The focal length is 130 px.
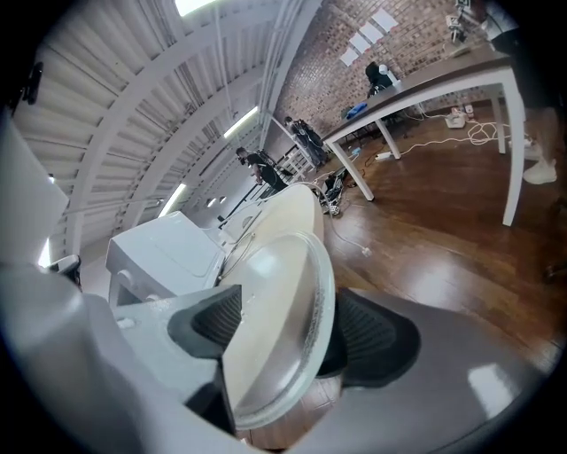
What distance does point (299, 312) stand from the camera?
0.338 feet

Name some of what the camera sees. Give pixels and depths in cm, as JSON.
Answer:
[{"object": "plate", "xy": [283, 293], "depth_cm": 12.2}]

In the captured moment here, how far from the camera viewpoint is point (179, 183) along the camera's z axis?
3489 millimetres

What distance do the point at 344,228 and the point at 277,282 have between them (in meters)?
1.16

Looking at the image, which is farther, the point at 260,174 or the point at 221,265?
the point at 260,174

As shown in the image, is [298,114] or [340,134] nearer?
[340,134]

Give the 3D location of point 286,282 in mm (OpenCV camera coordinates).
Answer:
(-1, 60, 132)

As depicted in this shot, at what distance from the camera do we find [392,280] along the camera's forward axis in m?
0.58

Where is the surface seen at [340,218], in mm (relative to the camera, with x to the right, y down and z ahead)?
(541, -57, 1306)

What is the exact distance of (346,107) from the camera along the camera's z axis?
2014 mm

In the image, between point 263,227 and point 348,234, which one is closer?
point 263,227

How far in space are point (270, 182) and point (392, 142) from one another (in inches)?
75.18

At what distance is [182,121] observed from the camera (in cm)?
180.1

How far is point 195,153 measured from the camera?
122.49 inches

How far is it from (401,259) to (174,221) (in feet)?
3.44

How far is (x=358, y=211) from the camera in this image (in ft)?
3.81

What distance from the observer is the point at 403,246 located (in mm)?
636

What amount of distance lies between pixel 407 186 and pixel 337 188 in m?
0.90
